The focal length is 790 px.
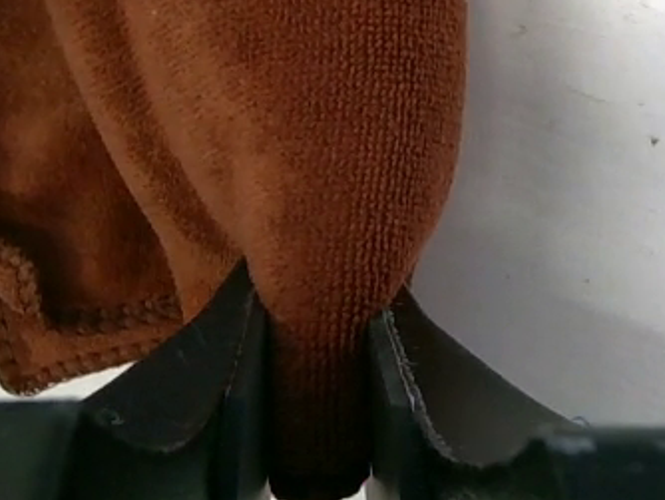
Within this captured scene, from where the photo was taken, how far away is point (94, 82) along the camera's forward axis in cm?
14.8

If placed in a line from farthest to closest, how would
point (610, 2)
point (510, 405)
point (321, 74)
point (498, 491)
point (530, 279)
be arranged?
point (530, 279)
point (610, 2)
point (321, 74)
point (510, 405)
point (498, 491)

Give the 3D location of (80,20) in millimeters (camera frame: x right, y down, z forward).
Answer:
(-48, -44, 146)

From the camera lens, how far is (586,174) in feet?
0.49

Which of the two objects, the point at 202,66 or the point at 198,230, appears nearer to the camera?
the point at 202,66

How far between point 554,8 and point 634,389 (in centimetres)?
7.6

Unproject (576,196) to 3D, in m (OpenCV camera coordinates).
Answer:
(0.047, -0.011, 0.151)

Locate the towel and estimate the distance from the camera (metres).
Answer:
(251, 28), 0.121 metres

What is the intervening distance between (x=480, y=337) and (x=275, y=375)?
75 mm

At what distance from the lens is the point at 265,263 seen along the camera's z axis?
0.12 m

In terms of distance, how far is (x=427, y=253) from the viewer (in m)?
0.17

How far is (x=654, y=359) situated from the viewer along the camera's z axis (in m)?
0.15

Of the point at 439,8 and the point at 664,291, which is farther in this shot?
the point at 664,291

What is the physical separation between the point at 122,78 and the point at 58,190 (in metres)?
0.04

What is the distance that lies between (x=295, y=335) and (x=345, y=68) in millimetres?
41

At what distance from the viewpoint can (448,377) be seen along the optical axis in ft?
0.30

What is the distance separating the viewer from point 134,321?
17.5cm

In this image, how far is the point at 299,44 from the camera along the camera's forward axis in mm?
119
